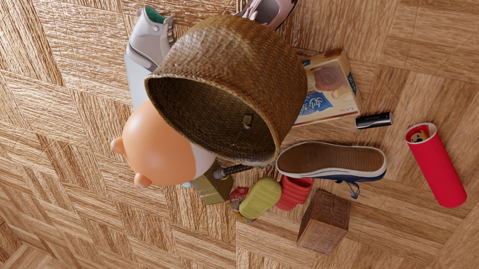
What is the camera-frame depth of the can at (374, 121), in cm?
82.0
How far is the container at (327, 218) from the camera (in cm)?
108.6
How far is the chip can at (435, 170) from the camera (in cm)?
81.3
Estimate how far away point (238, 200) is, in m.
1.17
